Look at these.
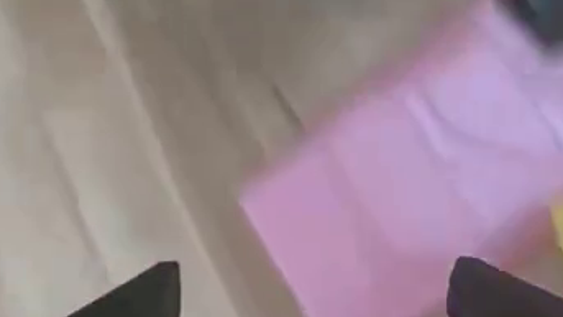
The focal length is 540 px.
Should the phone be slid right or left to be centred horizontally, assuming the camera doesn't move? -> left
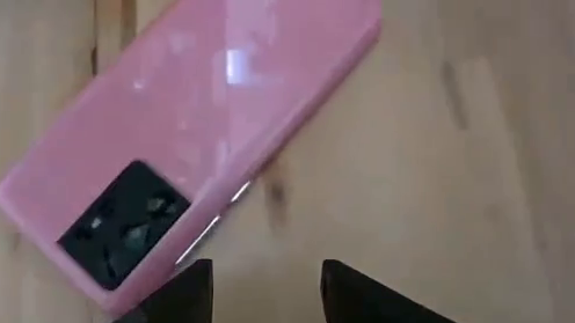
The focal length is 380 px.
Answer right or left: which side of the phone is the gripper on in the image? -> right
